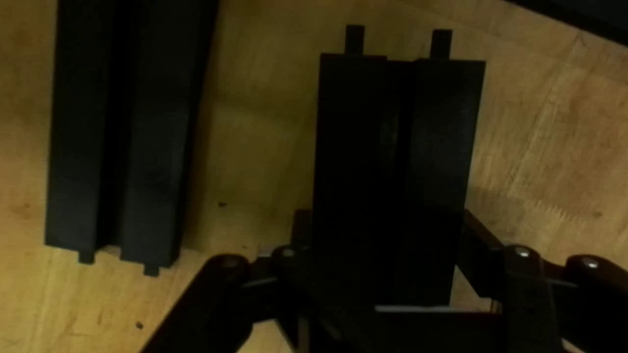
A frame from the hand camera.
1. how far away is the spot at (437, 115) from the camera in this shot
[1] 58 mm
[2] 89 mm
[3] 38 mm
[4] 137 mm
[4] 137 mm
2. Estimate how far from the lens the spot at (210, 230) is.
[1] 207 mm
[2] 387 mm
[1] 207 mm
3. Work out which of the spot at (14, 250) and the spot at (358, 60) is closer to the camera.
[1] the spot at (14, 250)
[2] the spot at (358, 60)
[2] the spot at (358, 60)
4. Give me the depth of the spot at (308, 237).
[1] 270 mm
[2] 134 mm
[2] 134 mm
